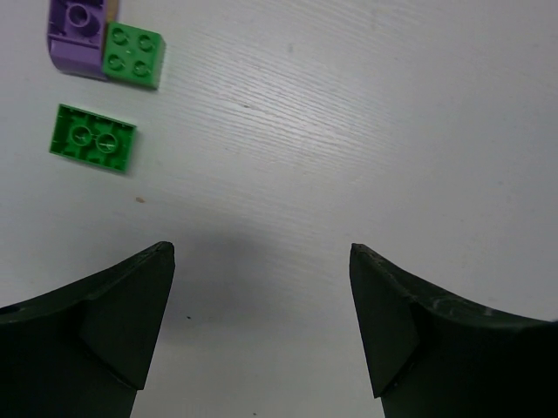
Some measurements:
1. Suppose a robot drags the purple lego at x=76, y=22 a little to the right. Relative to the image, is that toward the centre or away from the centre?
toward the centre
2. When packing items in order from the camera's right side to its left side, would the gripper be packed after the green brick at x=85, y=137?
no
3. If a horizontal line sweeps down the photo from its top edge, which would it touch first, the green brick at x=85, y=137 or the purple lego at x=76, y=22?
the purple lego
4. If this image were a map with north pointing up, which of the purple lego at x=76, y=22 or the green brick at x=85, y=137 would lie further north?
the purple lego
